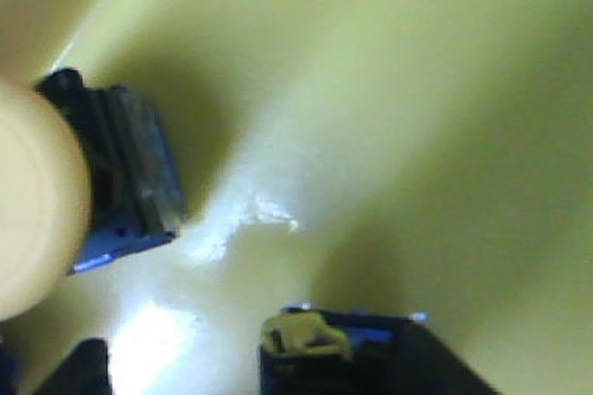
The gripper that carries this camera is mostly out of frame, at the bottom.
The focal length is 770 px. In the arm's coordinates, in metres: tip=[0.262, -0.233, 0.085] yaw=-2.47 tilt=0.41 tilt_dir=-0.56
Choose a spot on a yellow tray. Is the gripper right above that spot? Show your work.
Yellow tray: pixel (440, 60)
Where the gripper would land: (263, 392)
Error right in the image: about 0.034 m
Error up in the image: about 0.061 m
Image right, in the arm's axes = (cos(yaw), sin(yaw)) = (cos(-2.47), sin(-2.47)) = (-0.783, -0.622)
Image up, in the arm's axes = (-sin(yaw), cos(yaw)) = (0.622, -0.783)
Move = error right * image right + error up * image up = 0.034 * (-0.783, -0.622) + 0.061 * (0.622, -0.783) = (0.011, -0.069) m
New position = tip + move = (0.262, -0.233) + (0.011, -0.069) = (0.273, -0.302) m
Distance to move = sqrt(0.011^2 + (-0.069)^2) = 0.070 m
Lined up (within 0.02 m)? 0.070 >= 0.02, so no
